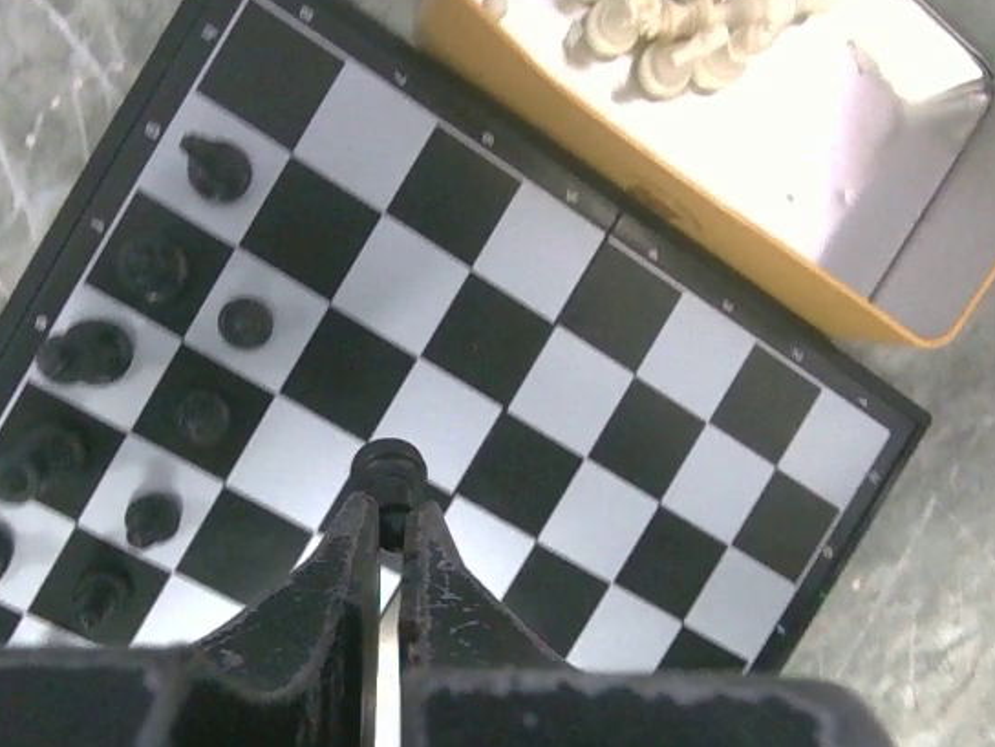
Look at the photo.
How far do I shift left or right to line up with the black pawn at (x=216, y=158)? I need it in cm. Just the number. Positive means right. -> -5.6
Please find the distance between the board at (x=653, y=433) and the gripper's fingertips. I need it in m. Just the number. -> 0.140
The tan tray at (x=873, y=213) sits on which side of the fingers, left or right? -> right
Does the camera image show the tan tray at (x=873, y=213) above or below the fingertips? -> above
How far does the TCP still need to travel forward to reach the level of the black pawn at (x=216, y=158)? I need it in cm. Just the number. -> 11.5
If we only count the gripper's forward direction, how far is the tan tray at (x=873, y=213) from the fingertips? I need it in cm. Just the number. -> 15.7
